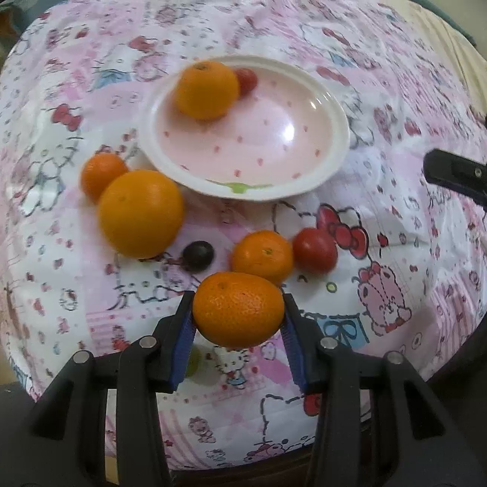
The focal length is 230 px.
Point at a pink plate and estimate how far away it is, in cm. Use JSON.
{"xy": [280, 141], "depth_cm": 20.9}
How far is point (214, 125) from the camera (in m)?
0.21
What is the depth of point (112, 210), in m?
0.13
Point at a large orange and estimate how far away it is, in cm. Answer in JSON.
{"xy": [236, 310], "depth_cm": 9.4}
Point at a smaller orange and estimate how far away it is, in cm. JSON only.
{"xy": [264, 254], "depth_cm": 15.4}
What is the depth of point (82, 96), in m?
0.18
